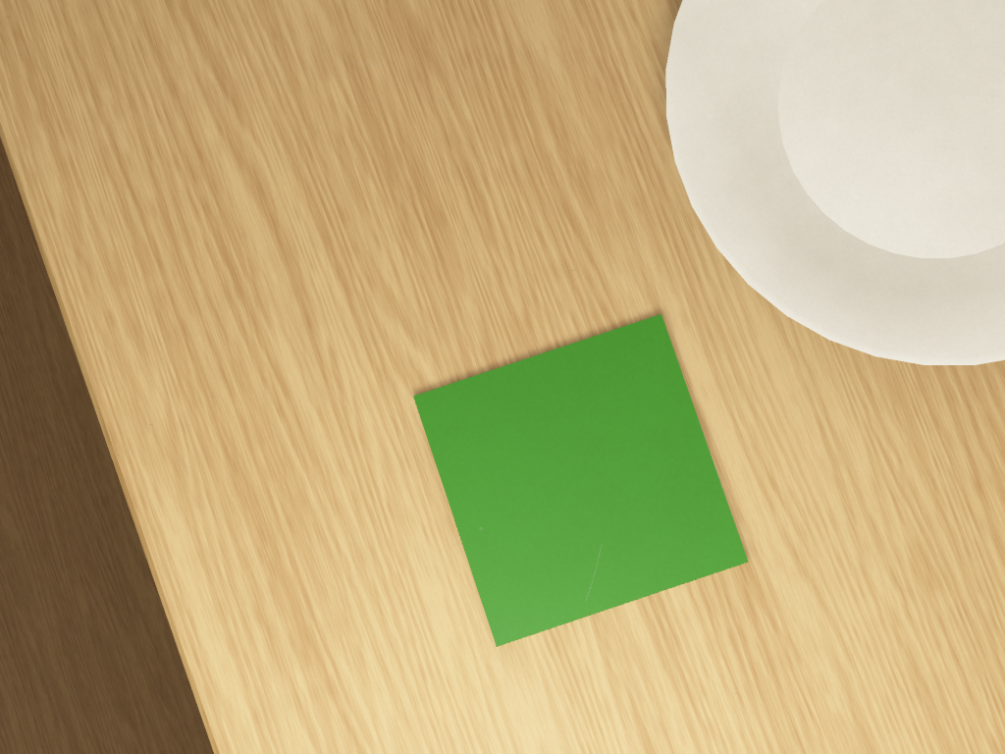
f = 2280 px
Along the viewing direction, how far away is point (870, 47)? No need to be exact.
Approx. 837 mm

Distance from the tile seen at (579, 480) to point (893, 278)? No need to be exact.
Approx. 134 mm

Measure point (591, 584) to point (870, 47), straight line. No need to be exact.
Approx. 222 mm

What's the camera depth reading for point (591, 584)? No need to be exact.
Approx. 809 mm

